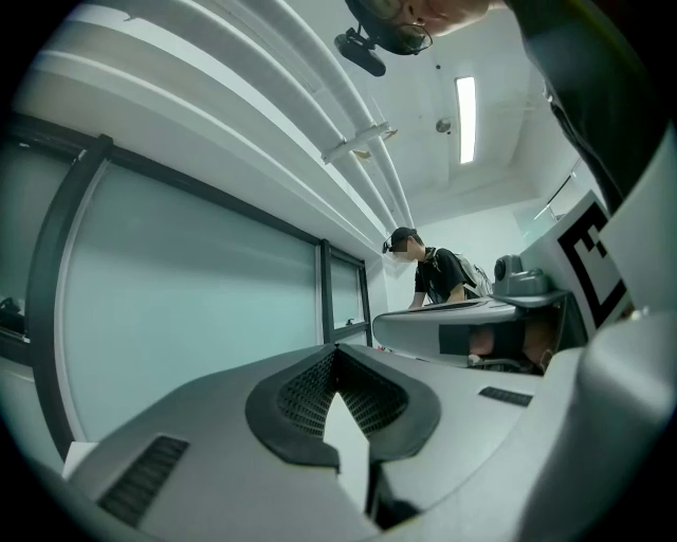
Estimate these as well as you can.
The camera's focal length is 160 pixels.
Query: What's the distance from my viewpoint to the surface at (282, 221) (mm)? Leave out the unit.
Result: 1115
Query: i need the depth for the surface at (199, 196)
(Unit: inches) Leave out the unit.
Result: 25.4
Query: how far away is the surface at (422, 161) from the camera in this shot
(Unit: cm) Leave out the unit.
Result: 216.4
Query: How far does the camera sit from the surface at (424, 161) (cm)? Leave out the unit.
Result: 215.8
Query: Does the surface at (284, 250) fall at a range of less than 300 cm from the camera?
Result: yes
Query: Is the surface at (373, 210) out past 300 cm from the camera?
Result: no
